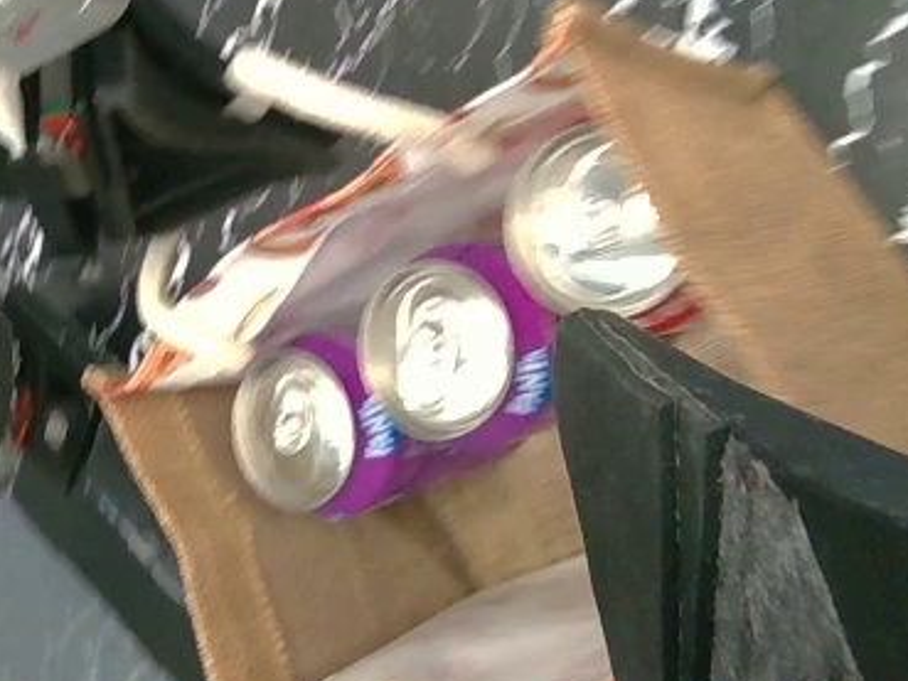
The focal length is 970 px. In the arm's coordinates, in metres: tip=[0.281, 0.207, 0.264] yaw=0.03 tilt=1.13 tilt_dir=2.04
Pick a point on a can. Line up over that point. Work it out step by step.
Can: pixel (458, 338)
Where the gripper would land: (642, 306)
Offset right in the image: about -0.057 m
Offset up in the image: about -0.010 m
Image right, in the arm's axes = (cos(yaw), sin(yaw)) = (cos(0.03), sin(0.03)) = (1.000, 0.030)
Image up, in the arm's axes = (-sin(yaw), cos(yaw)) = (-0.030, 1.000)
Move = offset right * image right + offset up * image up = -0.057 * (1.000, 0.030) + (-0.010) * (-0.030, 1.000) = (-0.057, -0.012) m
New position = tip + move = (0.281, 0.207) + (-0.057, -0.012) = (0.224, 0.195) m
Distance to move = sqrt((-0.057)^2 + (-0.012)^2) = 0.058 m
Lined up already (within 0.02 m)? 0.058 >= 0.02, so no
